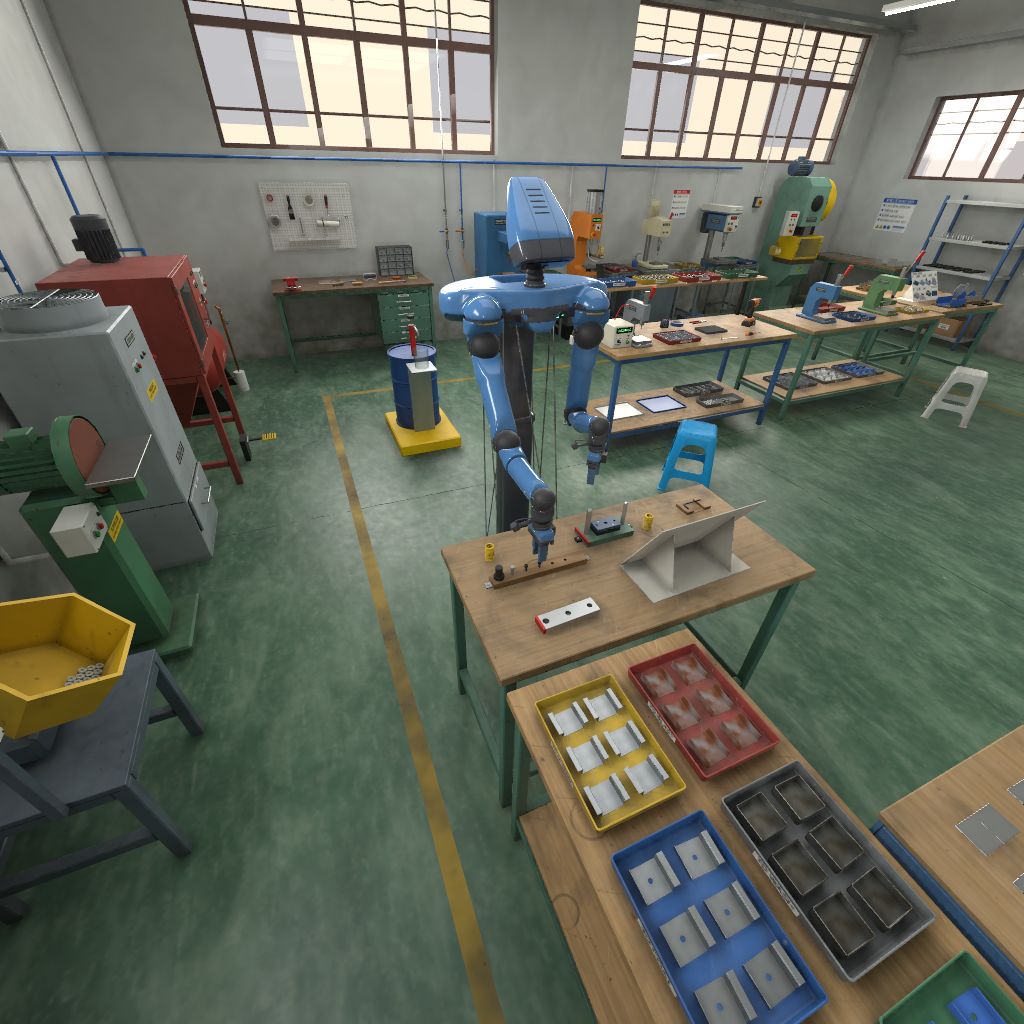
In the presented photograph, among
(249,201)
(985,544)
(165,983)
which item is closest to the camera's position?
(165,983)

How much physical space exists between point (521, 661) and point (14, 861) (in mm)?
1954

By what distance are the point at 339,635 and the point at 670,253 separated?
23.887ft

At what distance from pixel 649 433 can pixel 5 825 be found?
438.2 cm

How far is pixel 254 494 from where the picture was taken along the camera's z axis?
3506mm

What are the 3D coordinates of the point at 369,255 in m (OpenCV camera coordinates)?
(-1.688, -3.038, 5.693)

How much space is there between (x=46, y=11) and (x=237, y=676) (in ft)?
18.418

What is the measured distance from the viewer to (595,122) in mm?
5838

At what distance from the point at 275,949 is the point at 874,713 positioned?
2531 millimetres

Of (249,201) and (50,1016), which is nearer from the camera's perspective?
(50,1016)

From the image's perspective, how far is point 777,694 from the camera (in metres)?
2.263

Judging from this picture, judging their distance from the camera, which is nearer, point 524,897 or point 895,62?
point 524,897

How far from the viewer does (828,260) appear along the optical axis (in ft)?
25.343

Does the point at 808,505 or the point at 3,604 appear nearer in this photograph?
the point at 3,604

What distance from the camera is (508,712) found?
4.783ft

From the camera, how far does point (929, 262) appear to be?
700.9cm

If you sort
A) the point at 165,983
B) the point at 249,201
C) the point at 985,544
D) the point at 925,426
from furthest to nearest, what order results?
the point at 249,201 > the point at 925,426 > the point at 985,544 > the point at 165,983

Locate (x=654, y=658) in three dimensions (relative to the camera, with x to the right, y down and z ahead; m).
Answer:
(0.396, 0.407, 1.336)

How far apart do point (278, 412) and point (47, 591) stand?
2.737m

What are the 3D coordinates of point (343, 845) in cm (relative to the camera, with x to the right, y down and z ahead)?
(-60.7, 120.1, 173.2)

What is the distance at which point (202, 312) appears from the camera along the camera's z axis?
3472mm

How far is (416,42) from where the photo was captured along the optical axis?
16.073ft

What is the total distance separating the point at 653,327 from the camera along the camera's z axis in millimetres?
4167
